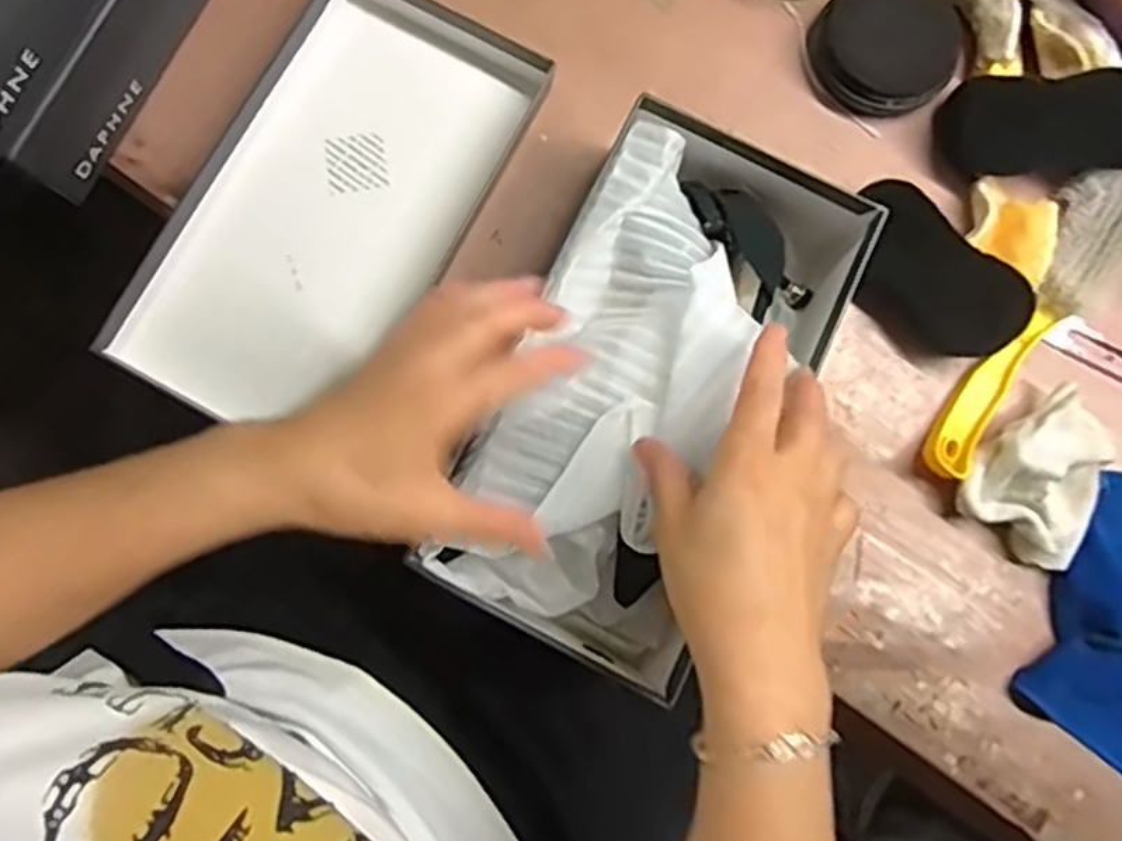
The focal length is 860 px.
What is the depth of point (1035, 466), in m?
0.50
